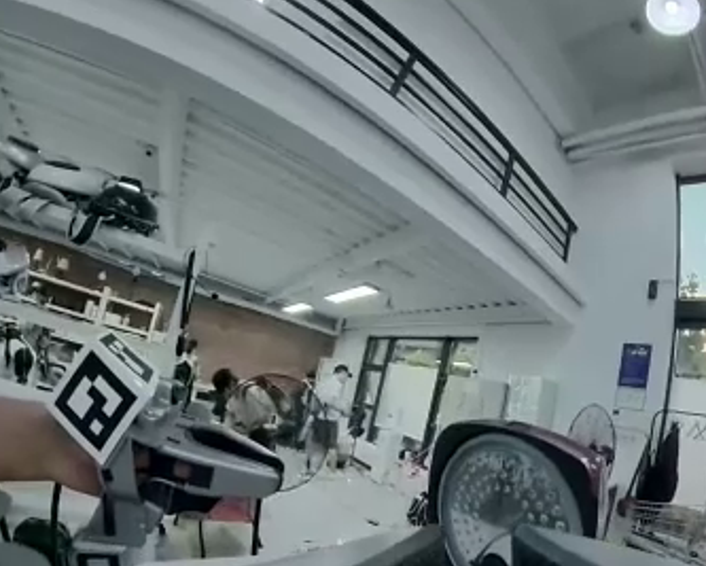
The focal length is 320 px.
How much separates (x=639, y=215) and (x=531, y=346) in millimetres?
2004

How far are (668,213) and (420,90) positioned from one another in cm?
278.8

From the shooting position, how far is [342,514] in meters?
3.04

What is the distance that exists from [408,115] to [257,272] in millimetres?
4163

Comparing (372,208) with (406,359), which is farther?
(406,359)

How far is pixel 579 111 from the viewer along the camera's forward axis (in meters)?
3.54

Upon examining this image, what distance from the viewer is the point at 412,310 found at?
5.44m

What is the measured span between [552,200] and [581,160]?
1.17 metres

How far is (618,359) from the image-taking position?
2.27 metres

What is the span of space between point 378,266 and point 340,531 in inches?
114.85

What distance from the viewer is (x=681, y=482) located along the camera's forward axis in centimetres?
133.1

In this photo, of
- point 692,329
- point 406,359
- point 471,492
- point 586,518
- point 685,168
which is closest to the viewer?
point 586,518

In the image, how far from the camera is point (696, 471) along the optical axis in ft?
4.16

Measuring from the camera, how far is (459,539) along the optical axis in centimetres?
33.3

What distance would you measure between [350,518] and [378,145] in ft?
11.20

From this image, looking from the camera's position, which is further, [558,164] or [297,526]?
[558,164]

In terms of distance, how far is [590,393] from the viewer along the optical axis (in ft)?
7.77

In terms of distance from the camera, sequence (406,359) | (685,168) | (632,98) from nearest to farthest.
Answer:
(685,168), (632,98), (406,359)

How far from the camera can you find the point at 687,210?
236.9 centimetres

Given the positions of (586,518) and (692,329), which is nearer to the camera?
(586,518)

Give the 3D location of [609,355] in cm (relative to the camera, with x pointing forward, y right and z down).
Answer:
(236.9, 241.8, 58.5)

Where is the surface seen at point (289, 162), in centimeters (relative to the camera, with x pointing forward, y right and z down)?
(257.2, -49.3, -89.4)

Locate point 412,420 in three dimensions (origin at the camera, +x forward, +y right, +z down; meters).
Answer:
(4.787, 0.851, 2.169)
